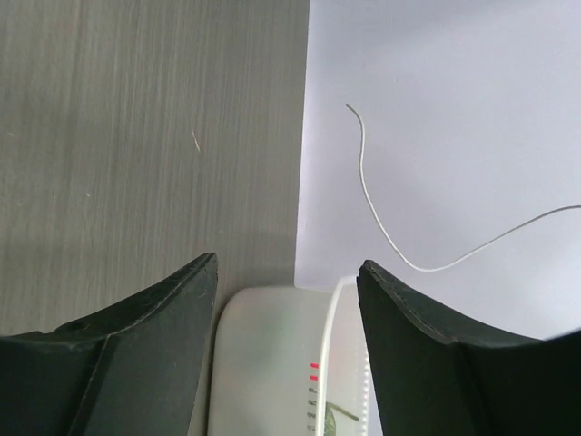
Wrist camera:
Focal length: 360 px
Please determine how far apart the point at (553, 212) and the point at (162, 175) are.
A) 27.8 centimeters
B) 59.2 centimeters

B

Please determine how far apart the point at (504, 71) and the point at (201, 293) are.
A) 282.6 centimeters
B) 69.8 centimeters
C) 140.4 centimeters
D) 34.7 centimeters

B

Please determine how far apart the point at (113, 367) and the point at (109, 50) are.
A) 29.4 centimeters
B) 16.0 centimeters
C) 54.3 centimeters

A

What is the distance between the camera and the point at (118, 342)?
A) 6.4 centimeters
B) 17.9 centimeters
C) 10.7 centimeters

A

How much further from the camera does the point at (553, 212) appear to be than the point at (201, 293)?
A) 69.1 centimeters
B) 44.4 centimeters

B

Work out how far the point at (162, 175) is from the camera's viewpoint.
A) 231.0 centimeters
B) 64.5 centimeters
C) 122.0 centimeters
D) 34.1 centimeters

D

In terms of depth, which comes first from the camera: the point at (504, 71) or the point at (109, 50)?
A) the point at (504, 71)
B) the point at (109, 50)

B

